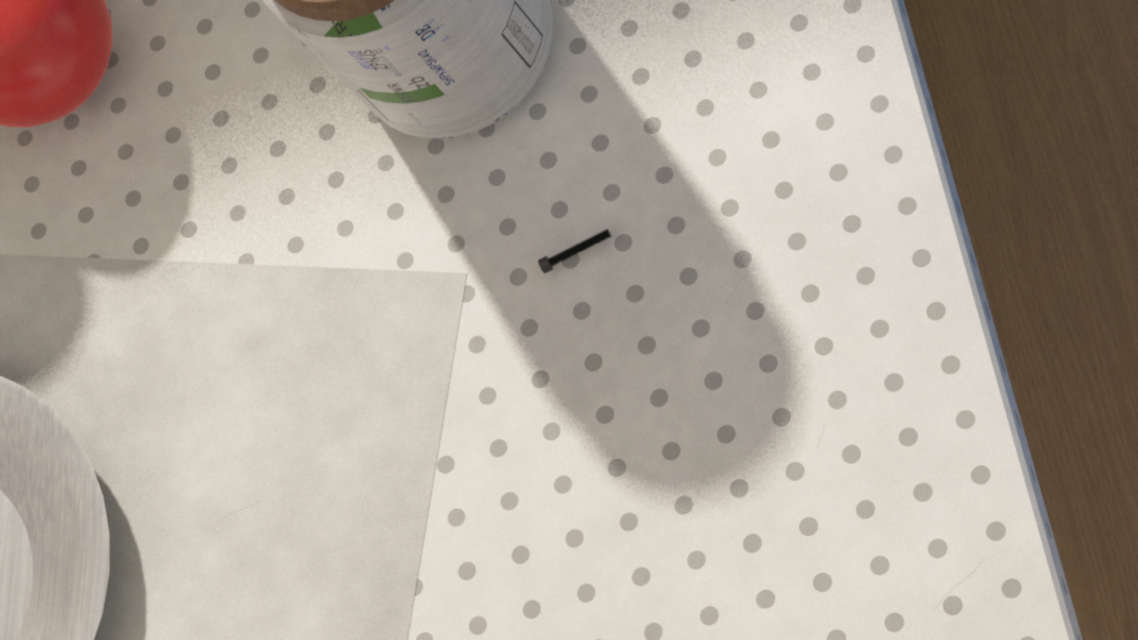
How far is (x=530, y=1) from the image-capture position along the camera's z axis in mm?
1184

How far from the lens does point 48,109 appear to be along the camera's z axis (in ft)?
4.070

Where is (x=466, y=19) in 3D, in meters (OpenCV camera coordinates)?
(-0.039, -0.114, 1.139)

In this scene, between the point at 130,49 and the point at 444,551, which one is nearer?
the point at 444,551

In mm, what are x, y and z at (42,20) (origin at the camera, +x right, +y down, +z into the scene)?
(-214, -122, 1221)

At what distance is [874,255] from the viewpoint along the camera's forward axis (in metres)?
1.141

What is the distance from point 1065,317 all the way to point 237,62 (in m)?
0.820

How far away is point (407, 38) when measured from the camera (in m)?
1.125

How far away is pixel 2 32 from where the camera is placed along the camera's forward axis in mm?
1219

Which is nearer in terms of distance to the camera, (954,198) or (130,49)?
(954,198)

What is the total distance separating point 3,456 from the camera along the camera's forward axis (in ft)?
4.016

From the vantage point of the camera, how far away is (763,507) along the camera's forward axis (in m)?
1.124

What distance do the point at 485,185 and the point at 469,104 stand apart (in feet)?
0.122

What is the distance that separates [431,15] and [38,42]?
0.192 m

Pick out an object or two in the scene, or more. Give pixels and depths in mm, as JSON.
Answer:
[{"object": "bolt", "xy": [572, 251], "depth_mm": 1177}]

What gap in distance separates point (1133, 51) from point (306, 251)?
2.965ft

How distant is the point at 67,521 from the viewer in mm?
1202
